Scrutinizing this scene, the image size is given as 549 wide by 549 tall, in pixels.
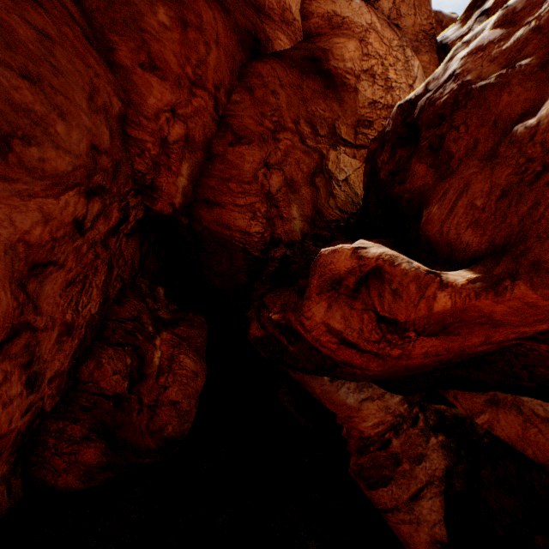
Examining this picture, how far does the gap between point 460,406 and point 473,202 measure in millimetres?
9138

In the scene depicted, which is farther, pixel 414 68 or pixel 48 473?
pixel 414 68

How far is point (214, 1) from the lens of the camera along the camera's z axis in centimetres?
1160

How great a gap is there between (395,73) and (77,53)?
1458cm

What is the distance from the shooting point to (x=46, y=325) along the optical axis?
369 inches

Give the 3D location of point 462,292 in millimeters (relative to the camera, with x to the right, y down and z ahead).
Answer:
(3387, 316, 4938)

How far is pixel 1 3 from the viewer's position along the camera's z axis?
8328 mm

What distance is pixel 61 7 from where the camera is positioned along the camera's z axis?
10.0 meters

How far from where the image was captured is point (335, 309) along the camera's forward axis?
7102 millimetres

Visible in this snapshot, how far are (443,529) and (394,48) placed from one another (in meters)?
21.6

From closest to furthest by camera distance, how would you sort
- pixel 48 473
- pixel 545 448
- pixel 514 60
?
pixel 514 60
pixel 545 448
pixel 48 473

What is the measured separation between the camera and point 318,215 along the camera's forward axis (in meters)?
14.7

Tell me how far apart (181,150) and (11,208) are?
7166mm

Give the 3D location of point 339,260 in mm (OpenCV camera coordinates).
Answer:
(1512, -331, 6410)

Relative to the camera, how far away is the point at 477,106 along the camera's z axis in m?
6.20

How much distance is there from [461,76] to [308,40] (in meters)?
10.3

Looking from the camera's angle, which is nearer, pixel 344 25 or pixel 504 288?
pixel 504 288

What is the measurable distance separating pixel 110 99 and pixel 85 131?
7.88 ft

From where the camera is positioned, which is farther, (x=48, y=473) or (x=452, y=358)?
(x=48, y=473)

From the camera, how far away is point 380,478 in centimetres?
1059

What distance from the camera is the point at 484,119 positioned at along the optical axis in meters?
6.05

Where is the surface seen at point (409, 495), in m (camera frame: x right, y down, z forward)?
(4.97, 8.12, 10.09)

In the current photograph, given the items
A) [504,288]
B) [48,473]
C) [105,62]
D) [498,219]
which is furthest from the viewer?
[105,62]
